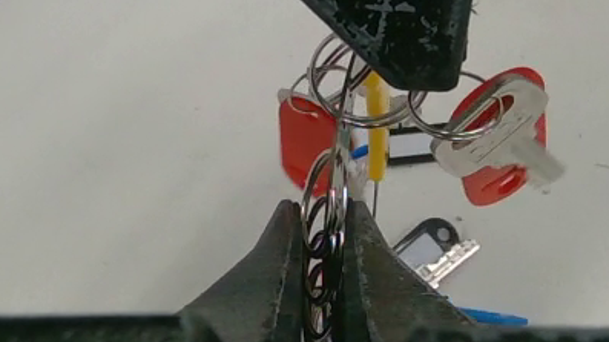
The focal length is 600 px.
Operator: How far to the side of the end effector does the red-tagged key located at (488, 187) lie?
Robot: Right: 0.034 metres
